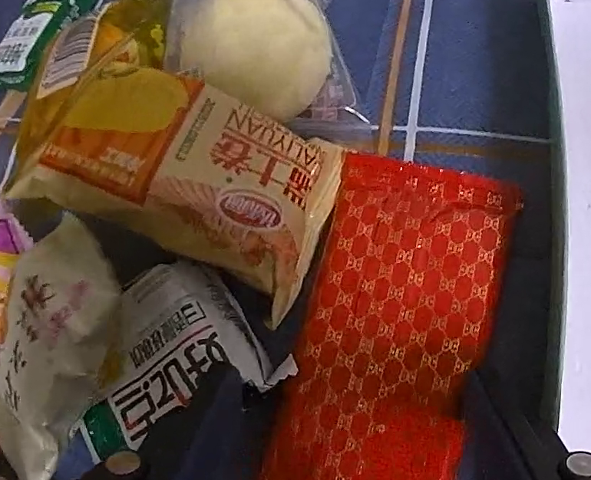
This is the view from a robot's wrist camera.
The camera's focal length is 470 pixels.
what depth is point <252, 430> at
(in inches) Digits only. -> 5.3
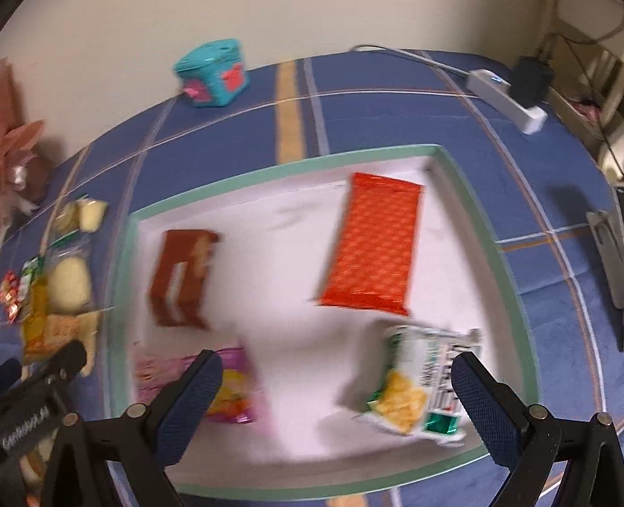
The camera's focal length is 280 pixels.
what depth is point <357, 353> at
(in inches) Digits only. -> 6.6
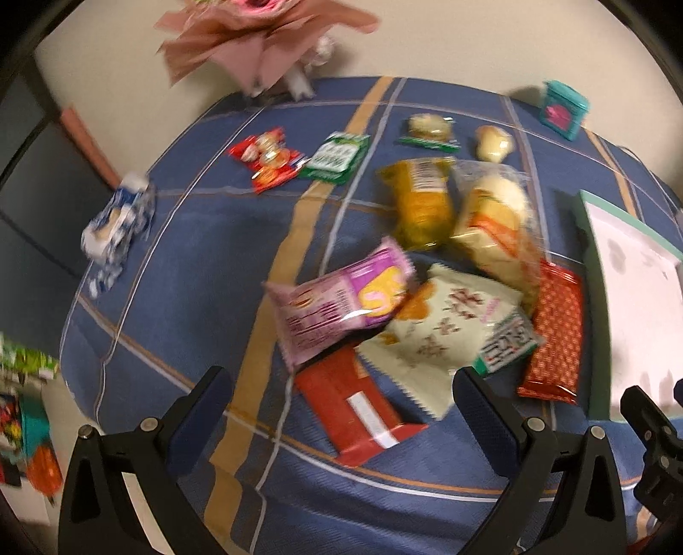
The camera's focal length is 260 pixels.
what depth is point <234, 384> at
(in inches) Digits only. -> 7.5
